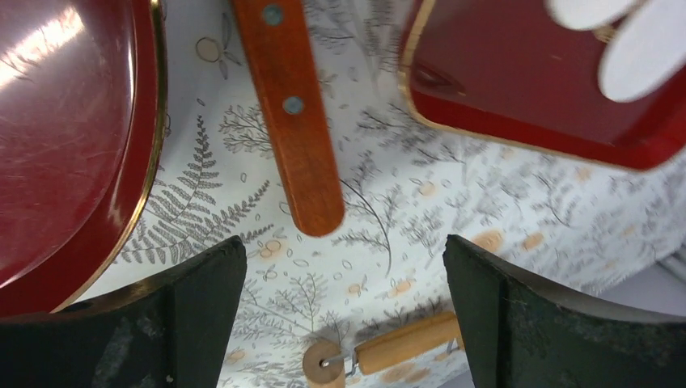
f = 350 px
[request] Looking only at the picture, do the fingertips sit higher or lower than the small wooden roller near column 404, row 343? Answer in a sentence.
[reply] The fingertips are higher in the picture.
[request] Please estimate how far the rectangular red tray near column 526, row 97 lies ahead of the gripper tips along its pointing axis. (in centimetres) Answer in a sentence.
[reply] In the pointing direction, the distance still to close between the jaws and the rectangular red tray near column 526, row 97 is 7.7cm.
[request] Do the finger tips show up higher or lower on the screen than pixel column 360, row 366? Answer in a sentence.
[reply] The finger tips are higher in the shot.
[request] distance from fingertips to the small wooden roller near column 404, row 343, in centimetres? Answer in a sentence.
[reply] The small wooden roller near column 404, row 343 sits 16.9cm from the gripper's fingertips.
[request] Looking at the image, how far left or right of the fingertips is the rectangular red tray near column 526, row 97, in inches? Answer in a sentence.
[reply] The lateral offset of the rectangular red tray near column 526, row 97 from the gripper fingertips is 3.8in right.
